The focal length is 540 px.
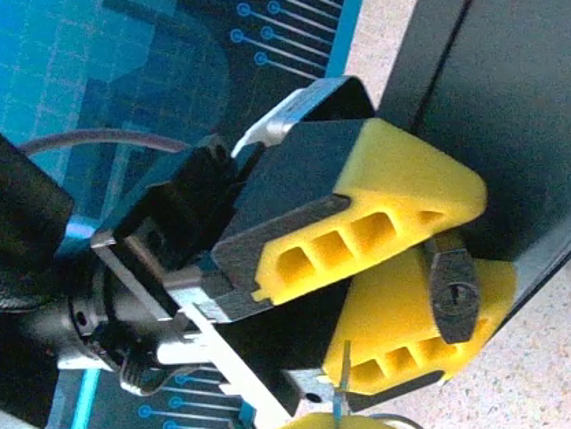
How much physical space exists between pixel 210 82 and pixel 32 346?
579 mm

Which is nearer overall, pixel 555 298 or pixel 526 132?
pixel 526 132

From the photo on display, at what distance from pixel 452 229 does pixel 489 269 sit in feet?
0.091

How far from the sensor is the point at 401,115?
170 mm

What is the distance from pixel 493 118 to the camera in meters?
0.145

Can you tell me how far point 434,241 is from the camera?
0.135 metres

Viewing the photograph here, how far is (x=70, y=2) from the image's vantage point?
0.698 metres

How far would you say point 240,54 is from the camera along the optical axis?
30.06 inches

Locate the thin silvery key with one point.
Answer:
[340, 383]

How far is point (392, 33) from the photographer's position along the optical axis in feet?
1.917

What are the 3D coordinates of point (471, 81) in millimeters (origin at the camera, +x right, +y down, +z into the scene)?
(52, -37, 147)

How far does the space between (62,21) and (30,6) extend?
1.44 inches

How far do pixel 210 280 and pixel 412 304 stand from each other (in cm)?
6.0

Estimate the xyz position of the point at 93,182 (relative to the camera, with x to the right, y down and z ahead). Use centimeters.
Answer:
(-24.7, -4.0, 72.2)

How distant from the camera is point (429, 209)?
5.20 inches

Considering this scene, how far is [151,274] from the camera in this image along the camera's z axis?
0.161m

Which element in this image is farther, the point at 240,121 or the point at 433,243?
the point at 240,121

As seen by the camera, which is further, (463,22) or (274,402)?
(274,402)
